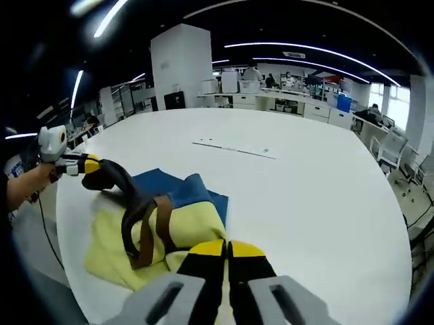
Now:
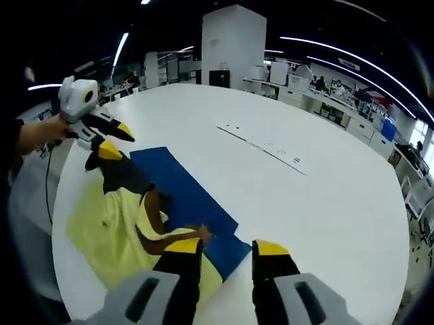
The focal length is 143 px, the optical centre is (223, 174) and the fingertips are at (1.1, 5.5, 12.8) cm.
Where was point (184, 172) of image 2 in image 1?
[185, 184]
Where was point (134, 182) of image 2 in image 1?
[144, 200]
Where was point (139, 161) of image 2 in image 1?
[140, 184]
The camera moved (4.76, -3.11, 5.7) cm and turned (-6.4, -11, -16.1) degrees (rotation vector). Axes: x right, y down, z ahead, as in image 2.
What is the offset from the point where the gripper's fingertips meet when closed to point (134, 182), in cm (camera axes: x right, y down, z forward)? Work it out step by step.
In image 1: (144, 200)
Lens distortion: noticeable, but triangulation still works here
With the camera's turn undone = (144, 200) rotated by (6.4, 11, 16.1) degrees = (175, 165)
Parallax in x = 175 - 134 = 41 px
Pixels from centre = 175 - 223 = -48 px
Depth = (focal length × move right - pixels from centre × move ahead) / parallax = (143 × 4.76 - (-48) × 5.7) / 41 = (680.68 - (-273.6)) / 41 = 954.28 / 41 = 23.3 cm
Right of the camera ≈ -16.8 cm
Down from the camera ≈ 1.6 cm
Offset = (right, down, depth) - fingertips = (-16.8, 1.6, 23.3) - (1.1, 5.5, 12.8) = (-17.9, -3.9, 10.5) cm
Between the fingers? no
